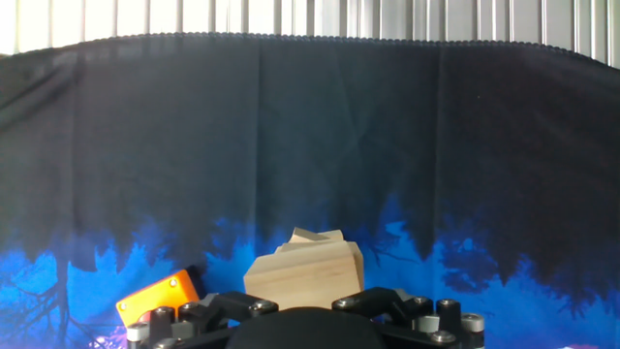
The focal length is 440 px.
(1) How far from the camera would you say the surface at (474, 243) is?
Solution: Roughly 52.5cm from the viewpoint.
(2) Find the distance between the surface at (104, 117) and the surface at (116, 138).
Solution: It comes to 2.9cm.
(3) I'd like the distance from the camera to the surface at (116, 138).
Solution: 52.9cm from the camera.
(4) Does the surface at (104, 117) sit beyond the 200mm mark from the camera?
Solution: yes
